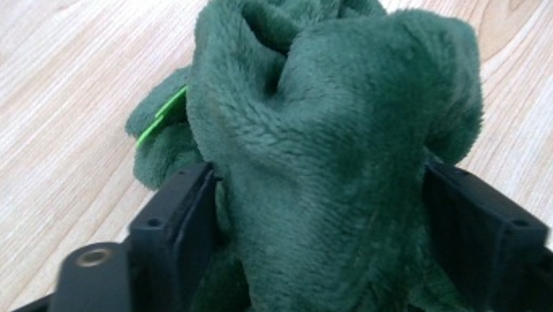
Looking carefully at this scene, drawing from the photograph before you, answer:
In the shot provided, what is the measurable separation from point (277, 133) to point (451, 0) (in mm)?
186

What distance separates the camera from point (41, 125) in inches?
7.54

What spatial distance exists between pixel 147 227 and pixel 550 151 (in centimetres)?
18.9

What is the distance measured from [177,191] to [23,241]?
0.141m

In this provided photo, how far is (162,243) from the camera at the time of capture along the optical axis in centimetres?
6.6

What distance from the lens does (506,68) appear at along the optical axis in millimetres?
183

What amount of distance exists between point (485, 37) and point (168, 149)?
0.577 feet

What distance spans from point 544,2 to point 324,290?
0.221 m

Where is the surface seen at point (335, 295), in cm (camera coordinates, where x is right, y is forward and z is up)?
(1.1, 6.2, -2.5)

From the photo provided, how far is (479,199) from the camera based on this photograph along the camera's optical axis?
74mm

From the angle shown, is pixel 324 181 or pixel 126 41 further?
pixel 126 41

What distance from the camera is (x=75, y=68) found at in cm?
20.1

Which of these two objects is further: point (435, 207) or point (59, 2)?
point (59, 2)

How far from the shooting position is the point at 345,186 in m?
0.064

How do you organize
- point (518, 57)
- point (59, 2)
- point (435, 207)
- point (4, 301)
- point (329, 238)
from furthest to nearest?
point (59, 2), point (518, 57), point (4, 301), point (435, 207), point (329, 238)

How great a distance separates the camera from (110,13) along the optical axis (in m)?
0.211

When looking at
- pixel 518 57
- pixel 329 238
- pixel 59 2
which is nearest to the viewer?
pixel 329 238

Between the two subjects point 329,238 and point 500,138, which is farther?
point 500,138

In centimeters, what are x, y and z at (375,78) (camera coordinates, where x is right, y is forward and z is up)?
(1.9, 6.6, 1.4)

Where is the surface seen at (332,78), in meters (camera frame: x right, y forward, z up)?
(0.011, 0.067, 0.015)

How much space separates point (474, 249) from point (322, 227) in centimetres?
3.6

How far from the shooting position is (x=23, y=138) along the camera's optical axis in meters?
0.190

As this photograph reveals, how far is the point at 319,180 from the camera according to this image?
0.208 ft
